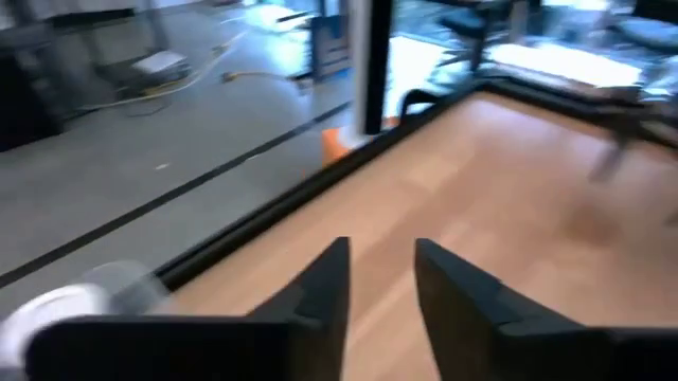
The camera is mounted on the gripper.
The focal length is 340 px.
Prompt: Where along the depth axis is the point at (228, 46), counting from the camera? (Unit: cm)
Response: Maybe 359.5 cm.

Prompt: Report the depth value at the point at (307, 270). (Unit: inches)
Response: It's about 3.2 in away.

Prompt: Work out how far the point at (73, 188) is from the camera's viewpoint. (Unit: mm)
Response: The point at (73, 188) sits about 1806 mm away.

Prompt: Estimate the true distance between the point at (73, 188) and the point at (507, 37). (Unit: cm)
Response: roughly 276.8 cm

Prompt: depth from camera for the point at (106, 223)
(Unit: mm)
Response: I'd say 1609 mm.

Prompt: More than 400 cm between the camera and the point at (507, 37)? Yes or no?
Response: No.

